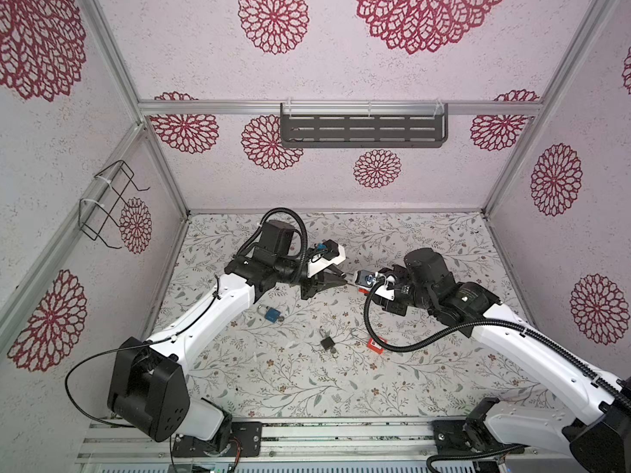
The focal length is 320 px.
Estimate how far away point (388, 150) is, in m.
1.089
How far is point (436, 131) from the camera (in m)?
0.950
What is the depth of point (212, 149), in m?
1.070
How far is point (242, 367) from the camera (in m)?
0.869
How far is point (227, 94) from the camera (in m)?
0.925
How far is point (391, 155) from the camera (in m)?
1.105
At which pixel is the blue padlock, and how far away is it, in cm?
(272, 315), 95.7 cm
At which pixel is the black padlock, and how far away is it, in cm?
(328, 342), 90.7 cm
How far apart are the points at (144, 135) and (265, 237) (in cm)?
62.3
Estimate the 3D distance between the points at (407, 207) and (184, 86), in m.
0.868
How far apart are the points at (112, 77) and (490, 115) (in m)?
1.083
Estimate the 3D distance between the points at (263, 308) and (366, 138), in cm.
59.5
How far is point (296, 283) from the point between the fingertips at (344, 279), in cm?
12.3
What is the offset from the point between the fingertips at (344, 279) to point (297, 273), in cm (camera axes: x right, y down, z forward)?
-10.3, -2.2, -7.3
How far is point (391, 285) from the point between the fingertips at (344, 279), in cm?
13.3
